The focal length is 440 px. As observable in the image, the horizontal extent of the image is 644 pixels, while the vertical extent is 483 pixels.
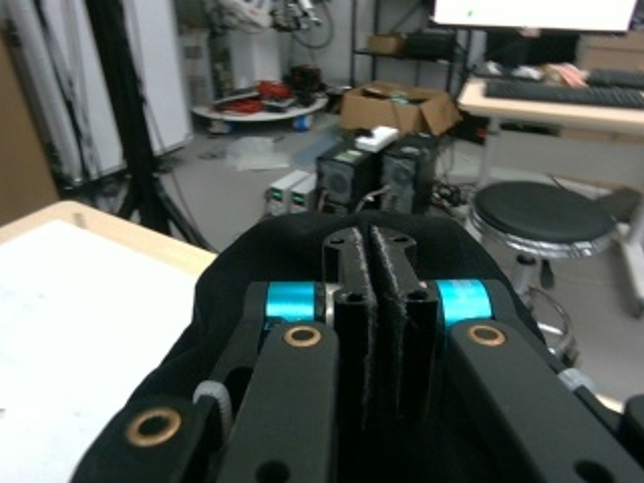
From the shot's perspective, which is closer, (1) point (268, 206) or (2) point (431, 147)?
(2) point (431, 147)

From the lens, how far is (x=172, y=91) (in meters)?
2.41

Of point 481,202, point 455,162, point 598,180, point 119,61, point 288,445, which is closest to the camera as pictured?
point 288,445

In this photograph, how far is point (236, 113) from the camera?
2.96m

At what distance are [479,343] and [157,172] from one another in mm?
1726

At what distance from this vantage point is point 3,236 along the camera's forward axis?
0.67 metres

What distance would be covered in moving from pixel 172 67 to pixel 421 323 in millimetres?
2616

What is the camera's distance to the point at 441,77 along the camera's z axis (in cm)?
314.2

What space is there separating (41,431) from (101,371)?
7.2 cm

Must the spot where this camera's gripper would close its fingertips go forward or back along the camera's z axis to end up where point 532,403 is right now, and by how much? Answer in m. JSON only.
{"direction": "back", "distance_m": 0.057}

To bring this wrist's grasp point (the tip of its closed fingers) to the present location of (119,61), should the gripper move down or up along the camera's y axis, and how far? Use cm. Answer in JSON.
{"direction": "up", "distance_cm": 57.0}

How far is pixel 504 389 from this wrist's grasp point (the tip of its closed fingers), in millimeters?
58

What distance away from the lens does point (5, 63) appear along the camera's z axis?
1.71 metres

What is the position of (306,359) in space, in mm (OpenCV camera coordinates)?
(-2, 17, 65)

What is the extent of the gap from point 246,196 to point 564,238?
1.59 meters

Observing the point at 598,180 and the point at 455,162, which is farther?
the point at 455,162

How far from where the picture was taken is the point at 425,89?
3187mm

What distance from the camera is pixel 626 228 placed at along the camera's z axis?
1.87 m

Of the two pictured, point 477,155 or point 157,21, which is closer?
point 157,21

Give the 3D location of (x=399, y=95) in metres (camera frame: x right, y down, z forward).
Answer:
(0.488, -0.921, 2.758)

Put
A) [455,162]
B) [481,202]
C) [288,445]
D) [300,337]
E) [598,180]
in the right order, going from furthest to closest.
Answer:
1. [455,162]
2. [598,180]
3. [481,202]
4. [300,337]
5. [288,445]

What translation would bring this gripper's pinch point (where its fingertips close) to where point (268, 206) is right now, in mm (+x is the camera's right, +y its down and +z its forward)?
(-260, -173, 1953)

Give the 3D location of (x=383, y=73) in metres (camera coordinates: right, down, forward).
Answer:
(0.469, -1.289, 3.349)

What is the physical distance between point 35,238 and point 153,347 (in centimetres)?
33.9

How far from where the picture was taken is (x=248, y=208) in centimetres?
214.5

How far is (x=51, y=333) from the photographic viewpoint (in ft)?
1.61

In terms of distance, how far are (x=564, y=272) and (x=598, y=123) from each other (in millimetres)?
727
